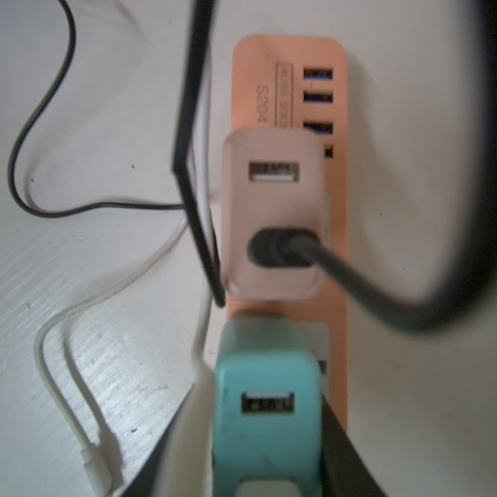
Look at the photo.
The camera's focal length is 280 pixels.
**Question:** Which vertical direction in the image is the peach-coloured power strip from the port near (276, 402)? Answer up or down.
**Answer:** Up

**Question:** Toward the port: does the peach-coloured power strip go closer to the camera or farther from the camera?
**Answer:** Closer

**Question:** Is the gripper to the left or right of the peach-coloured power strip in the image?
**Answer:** Left

